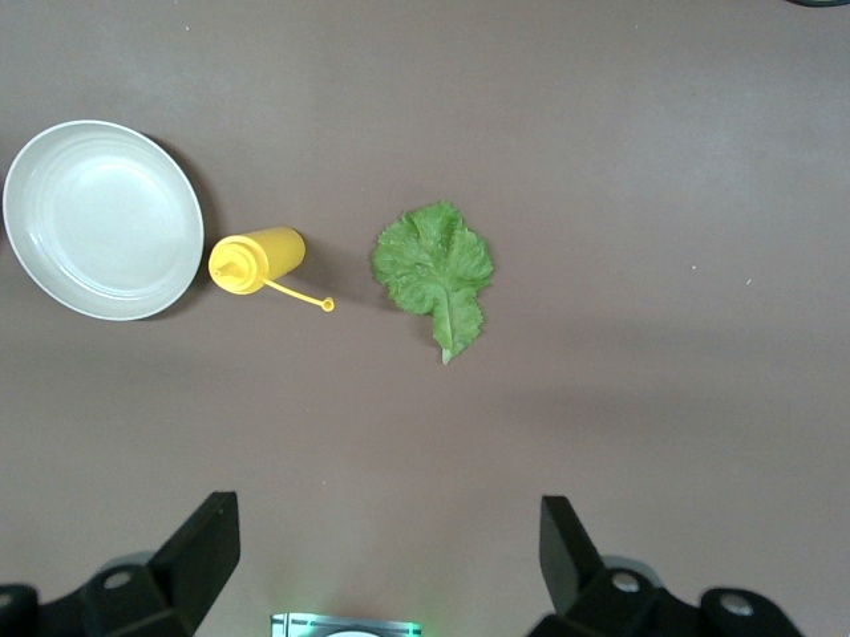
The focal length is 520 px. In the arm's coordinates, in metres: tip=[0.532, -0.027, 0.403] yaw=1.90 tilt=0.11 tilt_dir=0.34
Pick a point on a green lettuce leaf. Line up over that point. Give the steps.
Green lettuce leaf: at (434, 266)
Going straight down, the gripper lands at: (413, 296)
Offset right in the picture ≈ 0.023 m
Offset up in the picture ≈ 0.030 m
Picture right, in the arm's axes = (cos(yaw), sin(yaw)) = (cos(1.90), sin(1.90)) = (-0.323, 0.946)
Picture up, in the arm's axes = (-sin(yaw), cos(yaw)) = (-0.946, -0.323)
Move = offset right × picture right + offset up × picture up = 0.023 × (-0.323, 0.946) + 0.030 × (-0.946, -0.323) = (-0.036, 0.012) m
New position = tip + move = (0.532, -0.027) + (-0.036, 0.012) = (0.496, -0.015) m
Length of the move = √((-0.036)² + 0.012²) = 0.038 m
Lined up already (within 0.02 m)? 0.038 ≥ 0.02, so no
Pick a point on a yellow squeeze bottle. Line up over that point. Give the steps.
Yellow squeeze bottle: at (259, 259)
Going straight down, the gripper lands at: (413, 296)
Offset right in the picture ≈ -0.119 m
Offset up in the picture ≈ 0.052 m
Picture right, in the arm's axes = (cos(yaw), sin(yaw)) = (cos(1.90), sin(1.90)) = (-0.323, 0.946)
Picture up, in the arm's axes = (-sin(yaw), cos(yaw)) = (-0.946, -0.323)
Move = offset right × picture right + offset up × picture up = -0.119 × (-0.323, 0.946) + 0.052 × (-0.946, -0.323) = (-0.011, -0.129) m
New position = tip + move = (0.532, -0.027) + (-0.011, -0.129) = (0.521, -0.156) m
Length of the move = √((-0.011)² + (-0.129)²) = 0.129 m
Lined up already (within 0.02 m)? 0.129 ≥ 0.02, so no
